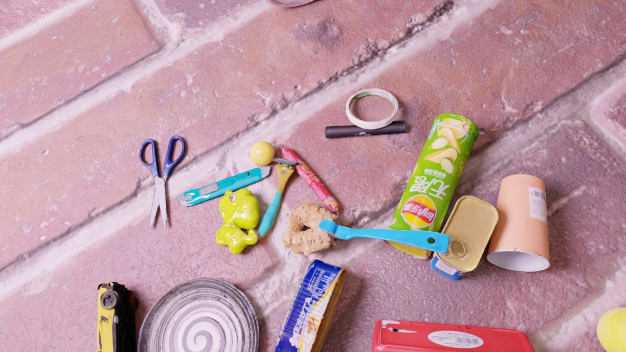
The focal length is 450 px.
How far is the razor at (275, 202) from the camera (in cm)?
71.0
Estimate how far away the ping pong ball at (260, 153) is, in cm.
73.7
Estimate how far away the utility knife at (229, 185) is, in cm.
73.8
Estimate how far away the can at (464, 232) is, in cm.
62.4
